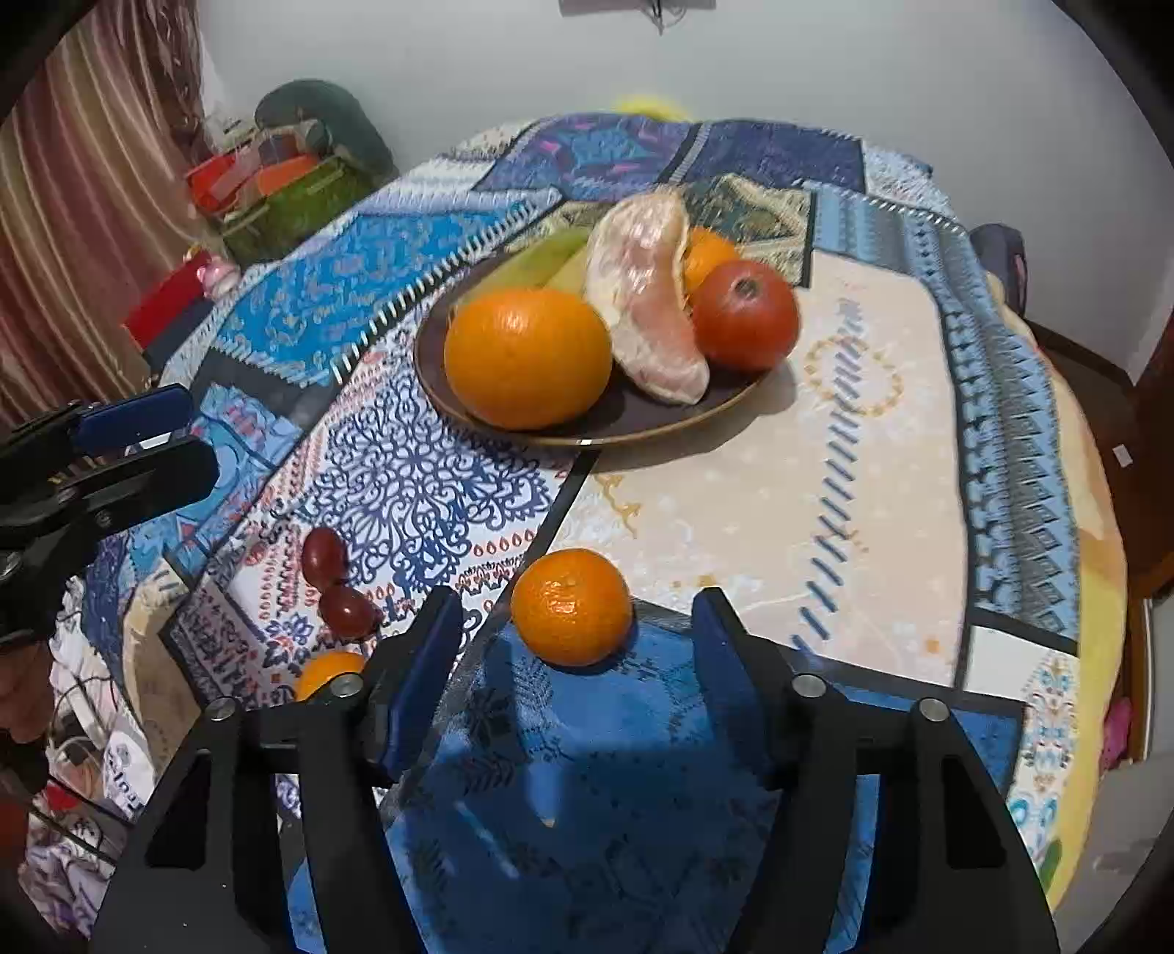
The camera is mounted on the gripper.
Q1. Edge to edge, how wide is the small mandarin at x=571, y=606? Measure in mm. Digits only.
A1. 36

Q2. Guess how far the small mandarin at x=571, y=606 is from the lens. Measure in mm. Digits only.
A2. 128

